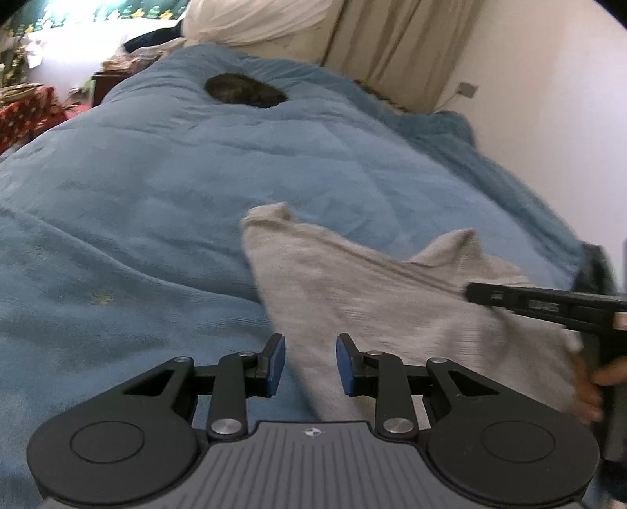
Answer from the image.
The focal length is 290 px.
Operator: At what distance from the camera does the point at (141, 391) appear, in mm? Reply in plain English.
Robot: 73 millimetres or so.
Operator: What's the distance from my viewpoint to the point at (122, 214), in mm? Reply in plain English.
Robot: Approximately 219 millimetres.
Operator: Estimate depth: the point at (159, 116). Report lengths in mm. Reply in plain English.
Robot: Its depth is about 432 millimetres.
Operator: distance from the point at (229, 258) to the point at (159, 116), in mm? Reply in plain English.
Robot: About 408 millimetres, straight-line.
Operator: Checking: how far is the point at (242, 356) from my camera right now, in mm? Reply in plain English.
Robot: It's about 103 millimetres away.
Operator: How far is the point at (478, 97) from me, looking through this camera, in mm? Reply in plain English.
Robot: Maybe 1209 millimetres.
